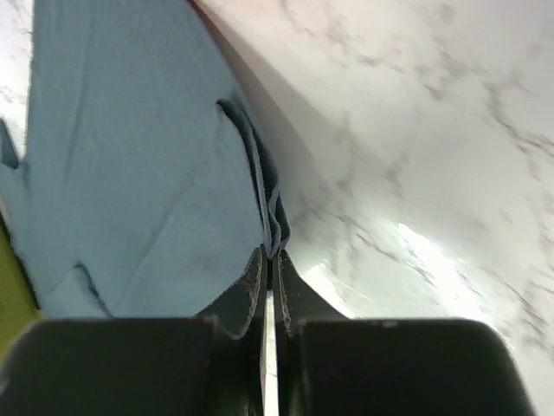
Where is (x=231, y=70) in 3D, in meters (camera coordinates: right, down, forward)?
(-0.027, -0.084, 0.206)

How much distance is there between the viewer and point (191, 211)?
25.7 cm

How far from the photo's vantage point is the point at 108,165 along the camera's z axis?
1.081ft

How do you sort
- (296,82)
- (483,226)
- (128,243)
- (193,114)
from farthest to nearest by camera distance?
(128,243) → (193,114) → (296,82) → (483,226)

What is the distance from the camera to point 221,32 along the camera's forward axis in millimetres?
208

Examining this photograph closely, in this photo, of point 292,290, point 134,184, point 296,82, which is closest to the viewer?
point 292,290

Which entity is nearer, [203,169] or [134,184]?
[203,169]

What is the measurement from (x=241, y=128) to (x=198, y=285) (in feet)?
0.448

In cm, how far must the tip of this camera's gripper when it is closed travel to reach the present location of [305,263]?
6.7

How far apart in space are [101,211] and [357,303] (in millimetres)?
296

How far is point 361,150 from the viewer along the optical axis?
0.171m

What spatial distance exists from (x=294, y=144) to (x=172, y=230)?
0.460 ft

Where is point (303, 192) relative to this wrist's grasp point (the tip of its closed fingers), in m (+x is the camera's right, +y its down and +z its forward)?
(0.018, -0.030, 0.050)

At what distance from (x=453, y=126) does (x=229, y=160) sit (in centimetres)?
12.8

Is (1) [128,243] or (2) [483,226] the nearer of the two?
(2) [483,226]

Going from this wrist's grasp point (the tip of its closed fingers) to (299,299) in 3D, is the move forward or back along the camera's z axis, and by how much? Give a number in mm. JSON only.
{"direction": "back", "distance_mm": 59}

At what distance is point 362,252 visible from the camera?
18.5 cm

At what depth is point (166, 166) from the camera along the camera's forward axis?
268 mm

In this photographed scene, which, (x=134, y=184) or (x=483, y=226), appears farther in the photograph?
(x=134, y=184)

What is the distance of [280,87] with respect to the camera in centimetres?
19.1

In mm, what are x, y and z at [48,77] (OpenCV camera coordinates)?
(-251, -145, 370)

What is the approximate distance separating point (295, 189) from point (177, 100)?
0.113 m

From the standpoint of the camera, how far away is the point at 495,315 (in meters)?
0.150

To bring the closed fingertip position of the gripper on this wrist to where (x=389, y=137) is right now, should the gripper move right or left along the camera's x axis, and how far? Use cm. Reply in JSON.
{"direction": "right", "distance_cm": 5.6}

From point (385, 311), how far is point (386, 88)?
0.116 m

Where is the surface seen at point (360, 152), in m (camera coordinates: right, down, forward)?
(0.043, -0.029, 0.171)

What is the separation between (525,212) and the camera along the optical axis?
0.134 meters
